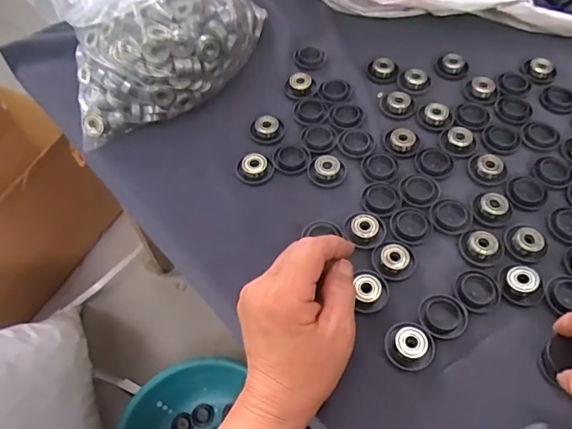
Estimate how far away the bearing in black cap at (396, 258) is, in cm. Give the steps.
Opposite edges: (371, 261), (415, 261)
True size ≈ 3.4 cm
Size in the image = 415 − 371 = 44 px
Focal length ≈ 490 px
Depth = focal length × true size ÷ size in the image = 490 × 3.4 ÷ 44 = 37.9 cm
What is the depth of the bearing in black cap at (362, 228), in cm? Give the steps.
Opposite edges: (344, 230), (386, 230)
True size ≈ 3.3 cm
Size in the image = 386 − 344 = 42 px
Depth = focal length × true size ÷ size in the image = 490 × 3.3 ÷ 42 = 38.5 cm
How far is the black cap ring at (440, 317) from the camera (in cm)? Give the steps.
Opposite edges: (418, 317), (468, 317)
True size ≈ 3.6 cm
Size in the image = 468 − 418 = 50 px
Depth = focal length × true size ÷ size in the image = 490 × 3.6 ÷ 50 = 35.3 cm
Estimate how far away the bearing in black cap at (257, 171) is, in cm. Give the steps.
Opposite edges: (236, 169), (274, 169)
True size ≈ 3.4 cm
Size in the image = 274 − 236 = 38 px
Depth = focal length × true size ÷ size in the image = 490 × 3.4 ÷ 38 = 43.8 cm
